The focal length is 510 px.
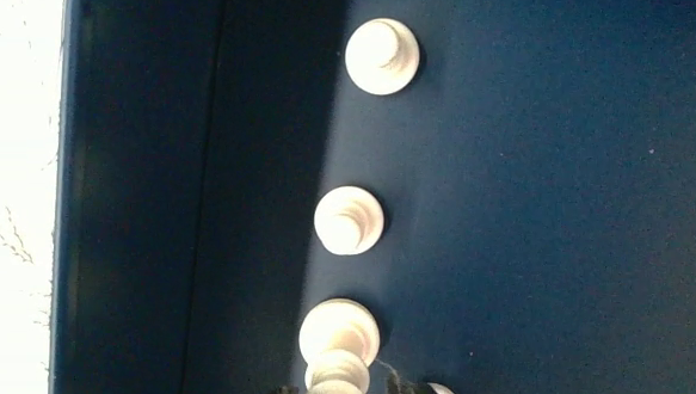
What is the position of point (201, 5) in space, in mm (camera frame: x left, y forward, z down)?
(31, 109, -40)

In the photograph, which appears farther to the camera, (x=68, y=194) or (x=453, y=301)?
(x=453, y=301)

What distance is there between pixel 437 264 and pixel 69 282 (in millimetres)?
79

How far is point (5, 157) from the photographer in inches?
5.26

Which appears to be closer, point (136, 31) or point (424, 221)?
point (136, 31)

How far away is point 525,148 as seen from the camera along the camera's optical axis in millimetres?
117

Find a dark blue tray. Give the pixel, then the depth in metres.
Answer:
[134,240], 0.093 metres

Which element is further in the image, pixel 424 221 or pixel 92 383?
pixel 424 221

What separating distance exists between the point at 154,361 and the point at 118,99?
0.061 m

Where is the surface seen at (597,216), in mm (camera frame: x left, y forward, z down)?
(-57, 117, 5)

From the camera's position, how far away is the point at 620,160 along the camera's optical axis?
4.53 inches

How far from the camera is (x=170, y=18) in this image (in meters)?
0.094

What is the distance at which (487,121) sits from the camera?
0.385 feet

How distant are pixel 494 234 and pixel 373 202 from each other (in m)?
0.030

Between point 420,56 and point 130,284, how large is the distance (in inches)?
3.06

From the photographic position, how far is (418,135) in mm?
119

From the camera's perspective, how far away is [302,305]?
0.417ft

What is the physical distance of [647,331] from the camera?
0.118 metres
